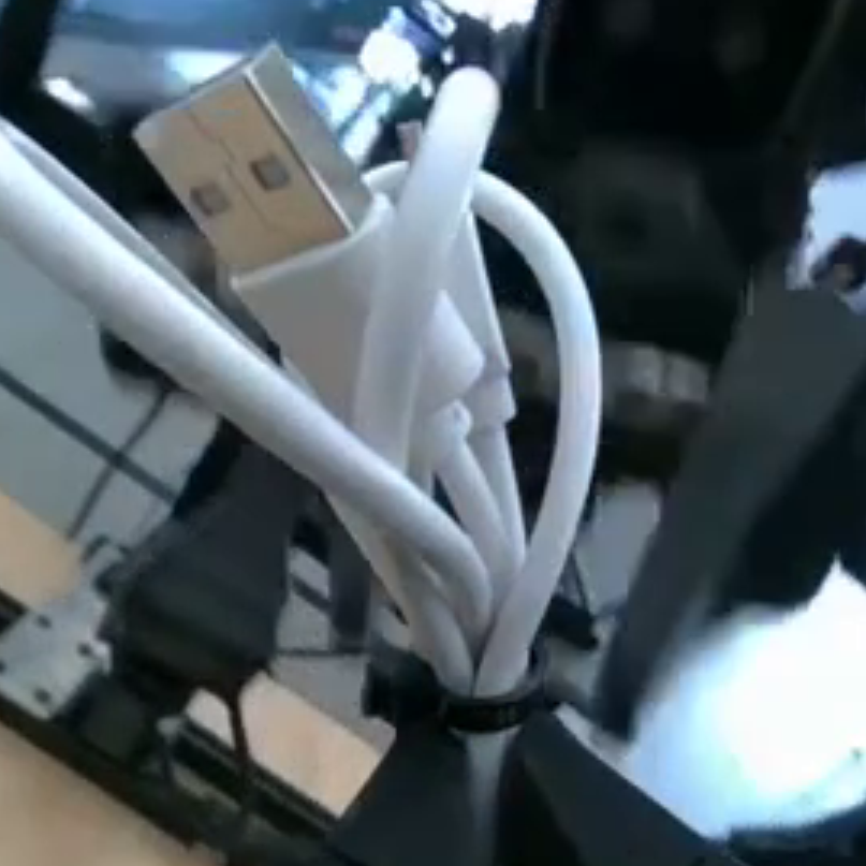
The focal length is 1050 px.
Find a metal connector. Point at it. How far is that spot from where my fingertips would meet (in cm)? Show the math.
Where the fingertips would meet: pixel (475, 753), depth ≈ 11.0 cm
Metal connector: pixel (252, 162), depth ≈ 8.7 cm
Forward = object depth - fingertip depth = 8.7 - 11.0 = -2.3 cm
Right of the fingertips ≈ -2.1 cm
Down from the fingertips ≈ -5.3 cm
Distance = √(forward² + right² + down²) = √((-2.3)² + (-2.1)² + (-5.3)²) = 6.1 cm
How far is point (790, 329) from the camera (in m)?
0.156
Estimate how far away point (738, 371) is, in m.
0.156
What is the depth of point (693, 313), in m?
0.184
